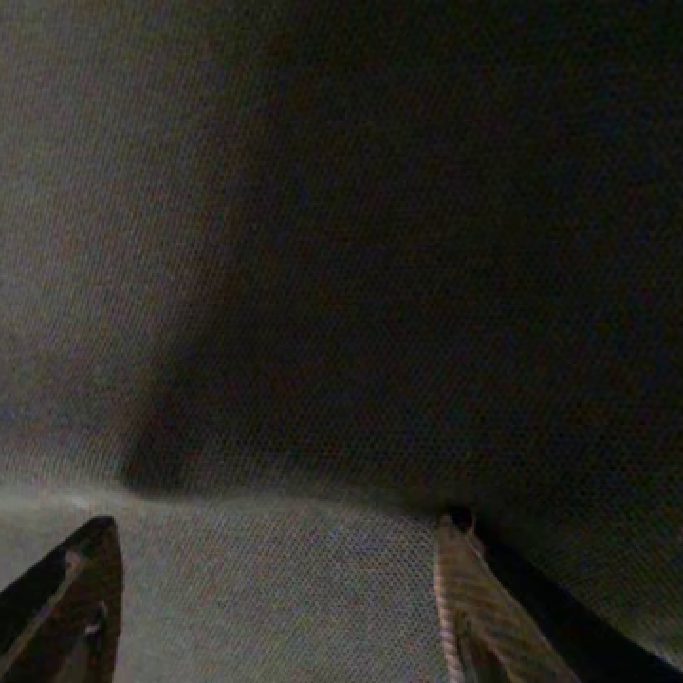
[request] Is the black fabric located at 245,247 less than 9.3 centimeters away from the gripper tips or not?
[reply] Yep
